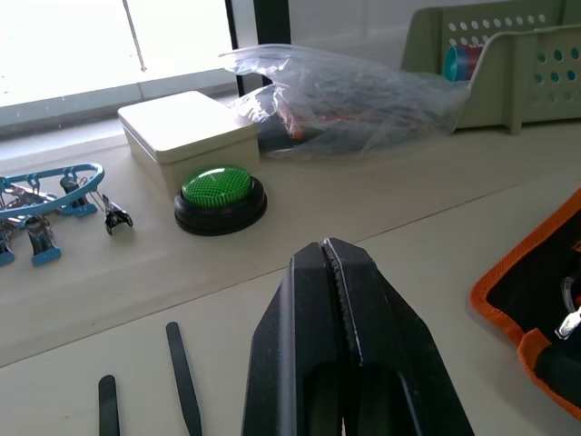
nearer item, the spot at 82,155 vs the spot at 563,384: spot at 563,384
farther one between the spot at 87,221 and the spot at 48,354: spot at 87,221
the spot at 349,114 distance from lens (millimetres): 373
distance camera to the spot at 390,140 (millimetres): 379
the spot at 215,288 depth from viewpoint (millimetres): 251
